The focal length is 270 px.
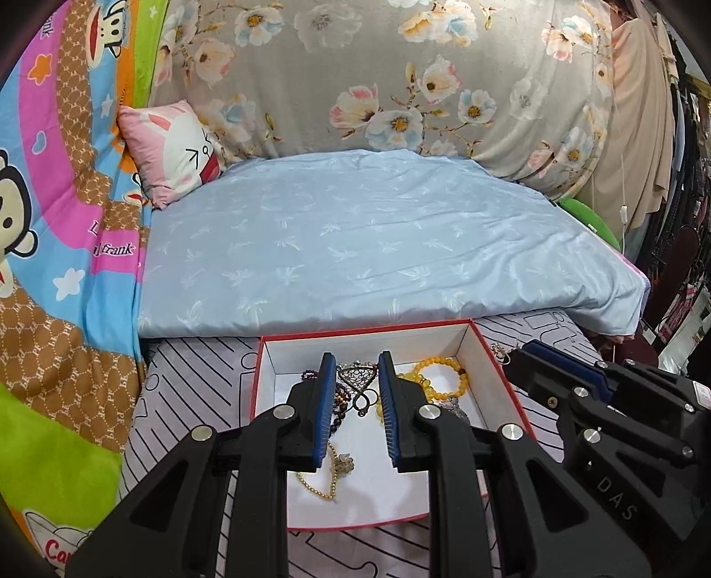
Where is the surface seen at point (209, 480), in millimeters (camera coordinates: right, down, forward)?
(-38, 50, 51)

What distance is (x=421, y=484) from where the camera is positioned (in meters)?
0.199

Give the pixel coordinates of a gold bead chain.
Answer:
[320, 480]

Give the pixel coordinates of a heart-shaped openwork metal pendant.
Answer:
(356, 378)

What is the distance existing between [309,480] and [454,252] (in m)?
0.412

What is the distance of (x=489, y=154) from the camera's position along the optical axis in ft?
3.100

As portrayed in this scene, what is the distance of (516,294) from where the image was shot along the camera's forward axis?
378 millimetres

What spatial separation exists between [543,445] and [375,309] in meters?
0.268

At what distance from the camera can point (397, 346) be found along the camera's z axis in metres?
0.293

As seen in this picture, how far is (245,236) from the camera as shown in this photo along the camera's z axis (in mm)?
472

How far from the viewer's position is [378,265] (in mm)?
417

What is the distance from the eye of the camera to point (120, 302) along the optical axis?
0.291 metres

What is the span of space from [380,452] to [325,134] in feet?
3.258

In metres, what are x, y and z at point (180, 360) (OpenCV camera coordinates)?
(-0.227, 0.093, 0.294)

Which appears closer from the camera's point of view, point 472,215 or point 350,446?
point 350,446

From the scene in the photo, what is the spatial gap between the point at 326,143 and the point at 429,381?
93.2 cm

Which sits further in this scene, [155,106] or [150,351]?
[155,106]

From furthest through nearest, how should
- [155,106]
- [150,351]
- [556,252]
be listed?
[155,106], [556,252], [150,351]

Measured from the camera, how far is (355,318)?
32.8 centimetres
